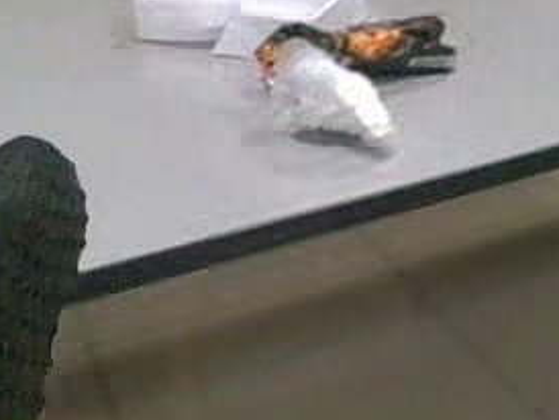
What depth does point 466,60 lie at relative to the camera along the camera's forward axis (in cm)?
54.3

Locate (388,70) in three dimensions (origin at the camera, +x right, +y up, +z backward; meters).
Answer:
(0.068, 0.088, -0.508)

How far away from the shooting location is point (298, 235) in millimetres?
392

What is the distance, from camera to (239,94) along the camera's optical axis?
0.505 meters

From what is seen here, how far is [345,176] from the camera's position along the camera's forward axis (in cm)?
41.5

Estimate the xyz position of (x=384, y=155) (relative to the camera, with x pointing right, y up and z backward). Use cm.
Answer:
(5.5, 2.9, -43.3)

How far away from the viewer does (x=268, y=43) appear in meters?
0.506

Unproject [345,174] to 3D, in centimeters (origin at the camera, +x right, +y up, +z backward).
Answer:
(3.3, 1.9, -41.7)

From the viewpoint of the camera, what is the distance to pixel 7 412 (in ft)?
0.257

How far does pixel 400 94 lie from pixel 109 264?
8.78 inches

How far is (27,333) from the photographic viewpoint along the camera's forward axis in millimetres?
84

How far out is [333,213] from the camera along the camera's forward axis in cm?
39.6

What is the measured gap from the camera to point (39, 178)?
0.088 metres
